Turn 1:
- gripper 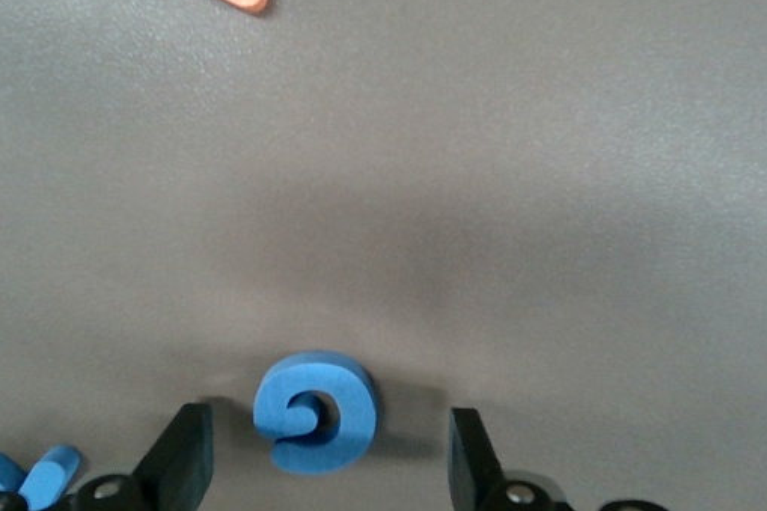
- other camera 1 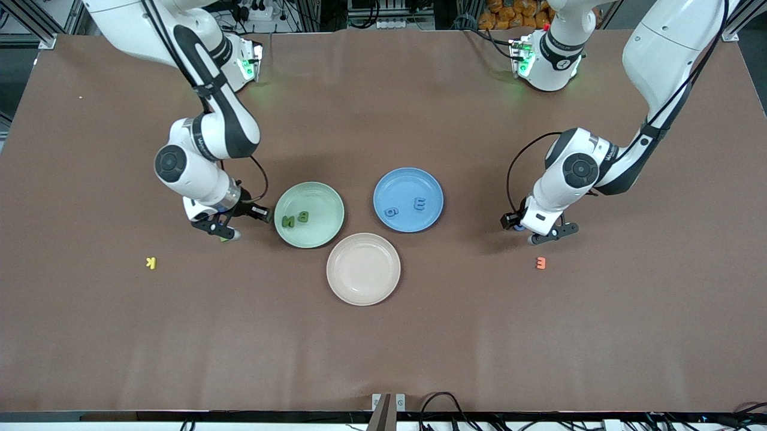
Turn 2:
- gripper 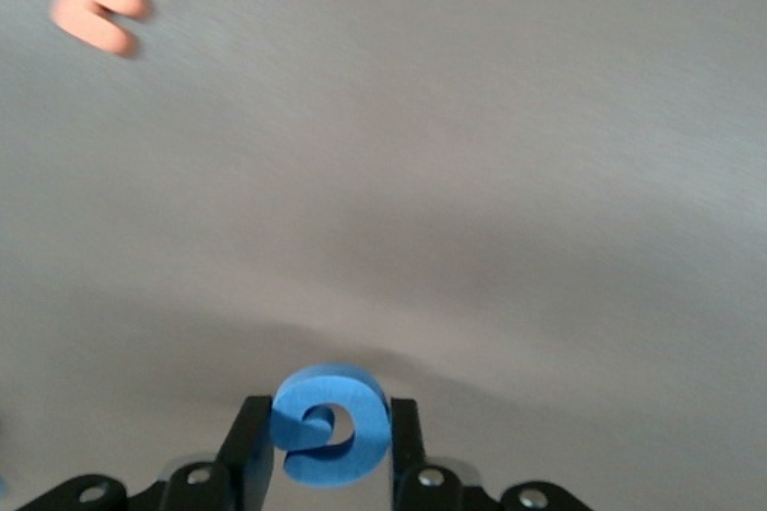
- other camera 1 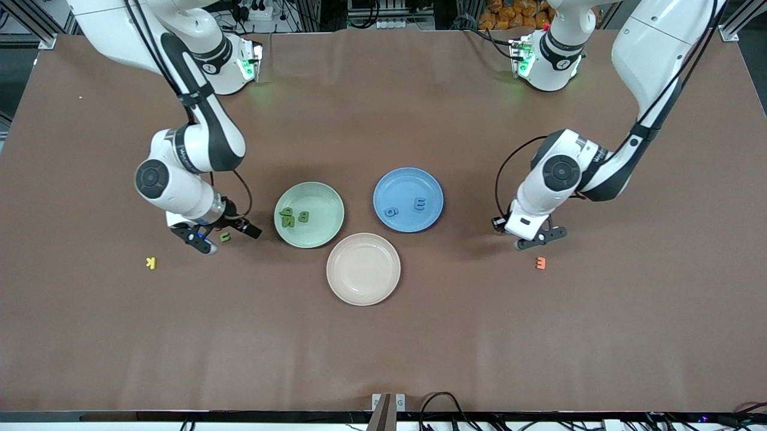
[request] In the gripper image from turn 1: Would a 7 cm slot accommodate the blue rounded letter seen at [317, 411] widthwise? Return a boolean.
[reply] true
